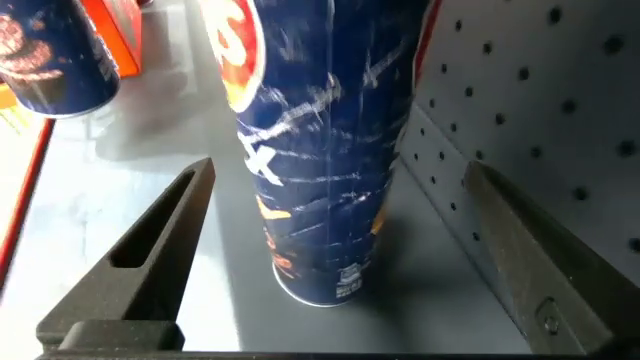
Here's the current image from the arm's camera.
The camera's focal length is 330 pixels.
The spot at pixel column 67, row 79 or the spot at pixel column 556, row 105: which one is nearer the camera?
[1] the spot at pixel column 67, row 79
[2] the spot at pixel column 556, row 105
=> [2] the spot at pixel column 556, row 105
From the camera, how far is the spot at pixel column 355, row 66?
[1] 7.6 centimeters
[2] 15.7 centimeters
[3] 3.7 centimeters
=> [1] 7.6 centimeters
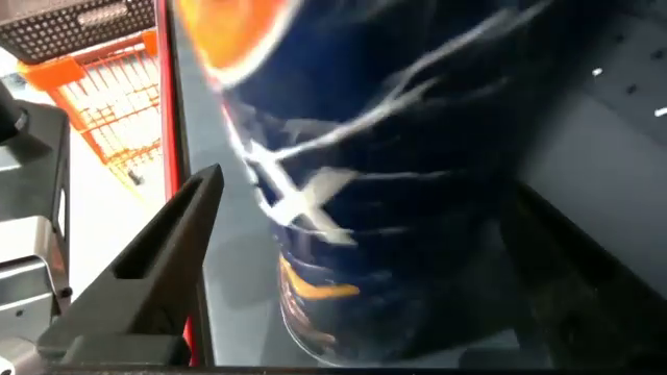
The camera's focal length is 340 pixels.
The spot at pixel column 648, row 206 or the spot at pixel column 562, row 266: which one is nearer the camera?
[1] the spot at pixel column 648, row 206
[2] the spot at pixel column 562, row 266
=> [2] the spot at pixel column 562, row 266
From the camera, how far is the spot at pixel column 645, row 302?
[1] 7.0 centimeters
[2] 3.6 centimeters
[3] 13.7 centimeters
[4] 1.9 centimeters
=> [1] 7.0 centimeters
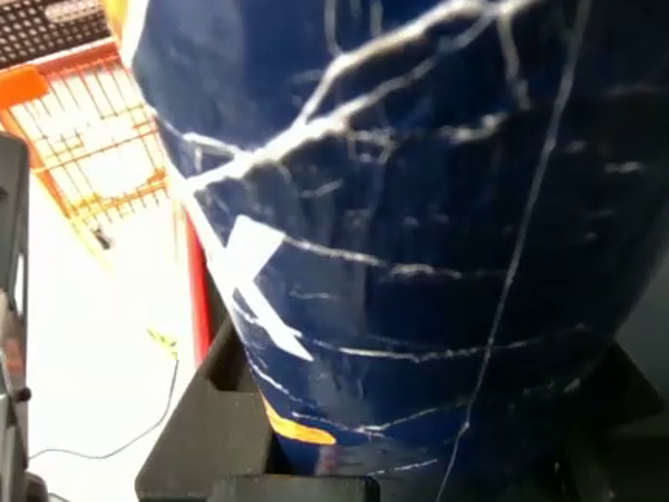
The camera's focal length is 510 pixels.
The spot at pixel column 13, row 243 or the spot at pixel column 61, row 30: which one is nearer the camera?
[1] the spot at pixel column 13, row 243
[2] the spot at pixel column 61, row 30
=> [1] the spot at pixel column 13, row 243
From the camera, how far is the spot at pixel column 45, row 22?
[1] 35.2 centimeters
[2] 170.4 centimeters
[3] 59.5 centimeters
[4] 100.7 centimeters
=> [3] 59.5 centimeters
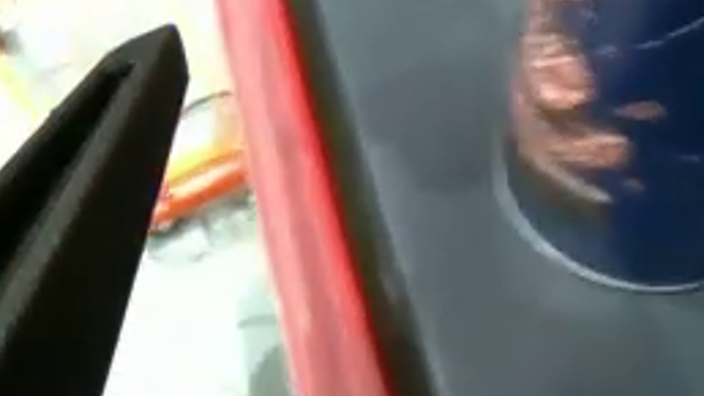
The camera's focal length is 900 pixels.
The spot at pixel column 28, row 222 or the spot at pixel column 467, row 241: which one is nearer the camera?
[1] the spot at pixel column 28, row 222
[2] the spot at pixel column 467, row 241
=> [1] the spot at pixel column 28, row 222
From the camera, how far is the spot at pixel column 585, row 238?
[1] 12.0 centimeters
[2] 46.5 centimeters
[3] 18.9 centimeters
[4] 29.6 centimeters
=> [3] 18.9 centimeters
